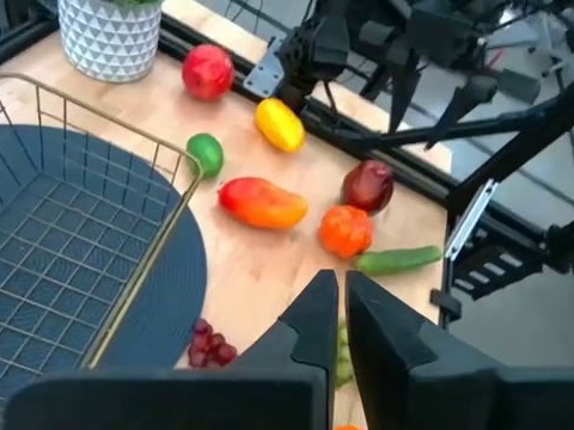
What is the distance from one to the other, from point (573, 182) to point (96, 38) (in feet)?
10.212

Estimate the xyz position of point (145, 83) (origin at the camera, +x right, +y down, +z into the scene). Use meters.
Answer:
(-0.222, -0.207, 0.617)

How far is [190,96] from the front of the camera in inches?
25.08

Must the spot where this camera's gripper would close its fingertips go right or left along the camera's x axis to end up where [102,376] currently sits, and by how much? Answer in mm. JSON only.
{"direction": "left", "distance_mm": 32}

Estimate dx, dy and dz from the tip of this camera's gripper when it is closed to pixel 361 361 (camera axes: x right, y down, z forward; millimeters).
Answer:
(1, 12, -26)

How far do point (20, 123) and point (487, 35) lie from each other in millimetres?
550

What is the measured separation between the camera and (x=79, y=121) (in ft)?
1.766

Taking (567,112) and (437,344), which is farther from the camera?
(567,112)

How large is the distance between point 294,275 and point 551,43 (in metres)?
4.428

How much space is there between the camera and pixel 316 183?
25.10 inches

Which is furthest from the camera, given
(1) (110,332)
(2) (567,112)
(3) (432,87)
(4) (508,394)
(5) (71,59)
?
(3) (432,87)

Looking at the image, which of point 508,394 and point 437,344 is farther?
point 437,344

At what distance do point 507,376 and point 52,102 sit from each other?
631mm

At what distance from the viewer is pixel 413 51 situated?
0.381m

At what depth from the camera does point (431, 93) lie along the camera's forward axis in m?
2.620

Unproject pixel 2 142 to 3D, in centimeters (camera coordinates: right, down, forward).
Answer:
(-34.3, -8.7, 48.1)

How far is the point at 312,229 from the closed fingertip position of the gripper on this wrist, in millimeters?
476

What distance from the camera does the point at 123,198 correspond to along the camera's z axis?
49.7 centimetres

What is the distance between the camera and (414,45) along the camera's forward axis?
1.218 feet

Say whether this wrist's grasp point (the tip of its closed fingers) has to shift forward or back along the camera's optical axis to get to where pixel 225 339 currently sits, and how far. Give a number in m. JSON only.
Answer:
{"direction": "forward", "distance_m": 0.347}

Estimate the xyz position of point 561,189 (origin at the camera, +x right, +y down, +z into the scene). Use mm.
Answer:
(1865, -175, 2529)

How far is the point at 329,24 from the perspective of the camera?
0.569 m

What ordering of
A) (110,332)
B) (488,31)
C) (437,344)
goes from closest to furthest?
(437,344) < (110,332) < (488,31)

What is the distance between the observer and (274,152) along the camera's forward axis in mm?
640

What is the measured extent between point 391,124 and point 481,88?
105mm

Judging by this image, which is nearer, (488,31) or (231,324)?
(488,31)

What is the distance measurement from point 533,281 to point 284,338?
2.301m
